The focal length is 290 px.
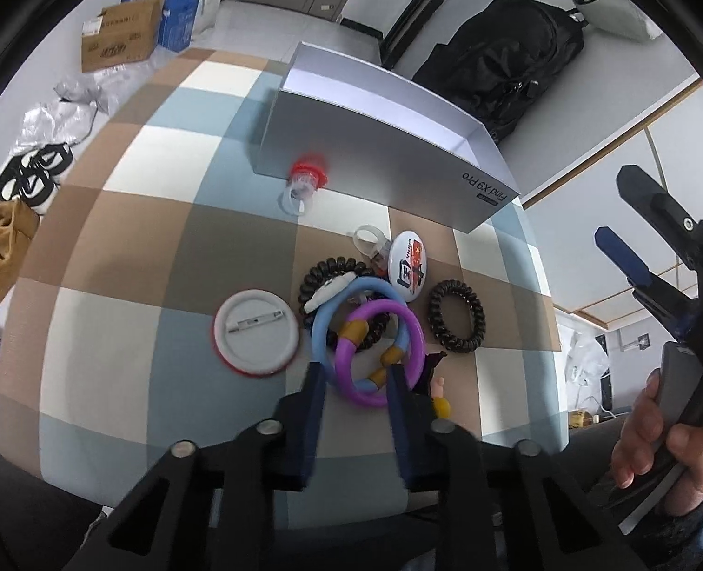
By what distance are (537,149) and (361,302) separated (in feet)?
1.604

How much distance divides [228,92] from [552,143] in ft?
1.615

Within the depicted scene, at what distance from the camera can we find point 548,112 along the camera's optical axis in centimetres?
36.5

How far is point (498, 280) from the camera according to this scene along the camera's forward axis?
0.746 ft

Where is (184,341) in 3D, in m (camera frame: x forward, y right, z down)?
(0.111, -0.075, 0.024)

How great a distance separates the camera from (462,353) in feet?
0.579

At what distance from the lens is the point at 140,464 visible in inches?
3.09

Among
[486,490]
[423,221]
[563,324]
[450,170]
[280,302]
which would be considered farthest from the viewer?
[563,324]

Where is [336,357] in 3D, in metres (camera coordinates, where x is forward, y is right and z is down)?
(0.117, -0.006, 0.030)

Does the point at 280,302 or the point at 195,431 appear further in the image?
the point at 280,302

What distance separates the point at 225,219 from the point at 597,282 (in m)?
1.025

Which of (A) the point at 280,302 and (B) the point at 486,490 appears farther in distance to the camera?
(A) the point at 280,302

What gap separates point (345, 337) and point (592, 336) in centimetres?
165.1

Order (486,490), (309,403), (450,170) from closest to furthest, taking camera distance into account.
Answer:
(486,490) < (309,403) < (450,170)

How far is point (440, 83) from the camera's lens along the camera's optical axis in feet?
1.404

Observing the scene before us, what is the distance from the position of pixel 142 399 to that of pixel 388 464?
123mm

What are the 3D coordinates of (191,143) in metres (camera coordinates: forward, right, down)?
(0.152, -0.105, -0.096)

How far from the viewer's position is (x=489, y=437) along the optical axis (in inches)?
6.25

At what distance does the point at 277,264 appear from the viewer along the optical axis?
14.7 cm

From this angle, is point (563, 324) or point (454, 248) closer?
point (454, 248)

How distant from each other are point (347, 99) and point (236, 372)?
220mm

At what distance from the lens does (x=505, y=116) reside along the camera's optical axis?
398 millimetres

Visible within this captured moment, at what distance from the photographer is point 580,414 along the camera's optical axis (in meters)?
0.702
